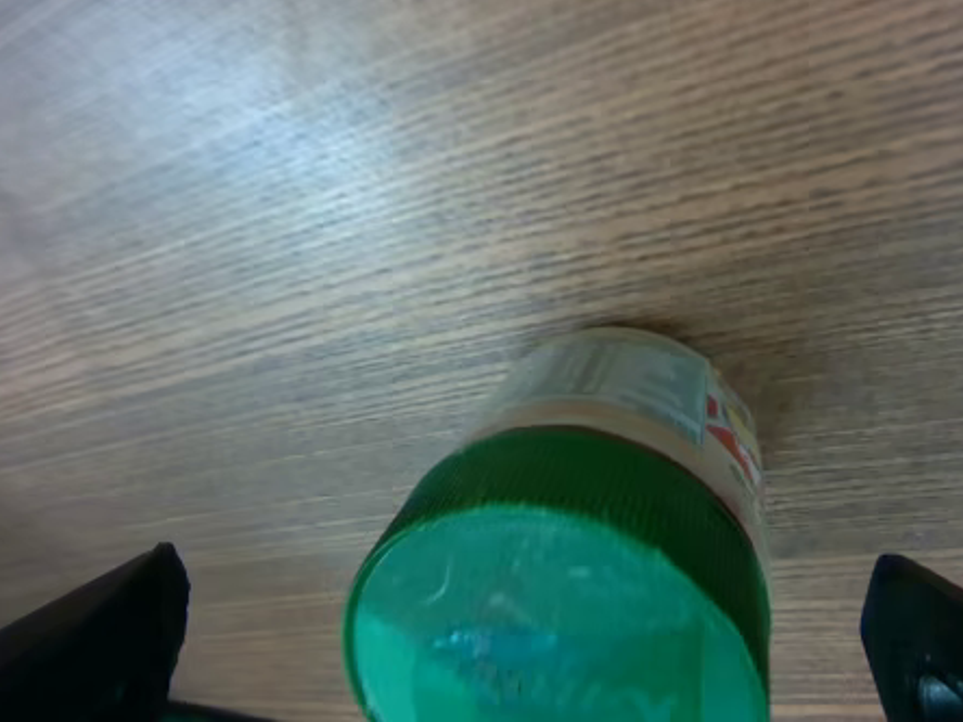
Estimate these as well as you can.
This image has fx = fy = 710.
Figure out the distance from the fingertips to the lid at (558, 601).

~0.7 centimetres

